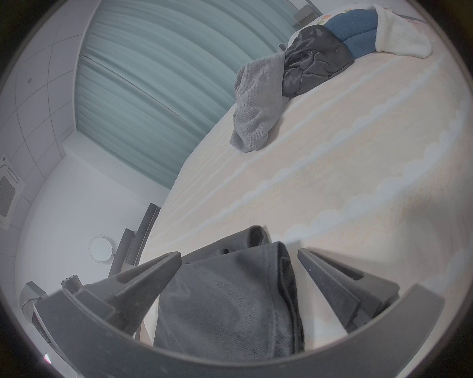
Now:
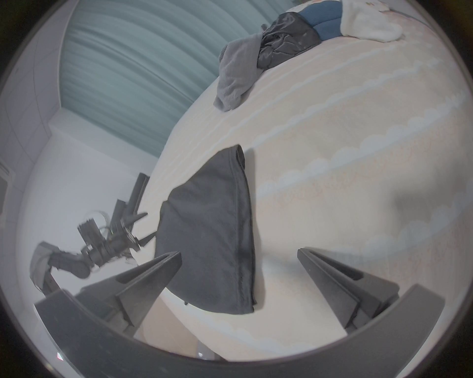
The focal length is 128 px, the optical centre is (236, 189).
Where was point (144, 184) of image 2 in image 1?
[154, 216]
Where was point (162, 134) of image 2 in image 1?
[175, 167]
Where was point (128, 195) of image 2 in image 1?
[137, 225]
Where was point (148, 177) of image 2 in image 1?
[158, 209]
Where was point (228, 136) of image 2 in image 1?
[258, 195]
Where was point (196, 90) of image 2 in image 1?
[208, 124]
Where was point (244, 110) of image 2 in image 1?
[277, 153]
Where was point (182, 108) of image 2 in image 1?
[196, 141]
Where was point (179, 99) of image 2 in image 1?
[193, 133]
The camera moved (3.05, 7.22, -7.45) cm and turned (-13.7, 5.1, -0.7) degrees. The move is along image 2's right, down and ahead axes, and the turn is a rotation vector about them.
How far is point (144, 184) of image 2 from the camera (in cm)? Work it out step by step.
Match in image 1: (154, 216)
Lens distortion: too large to triangulate
Depth ≈ 215.5 cm
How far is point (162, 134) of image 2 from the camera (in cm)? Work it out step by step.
Match in image 1: (175, 167)
Lens distortion: too large to triangulate
Depth ≈ 186.3 cm
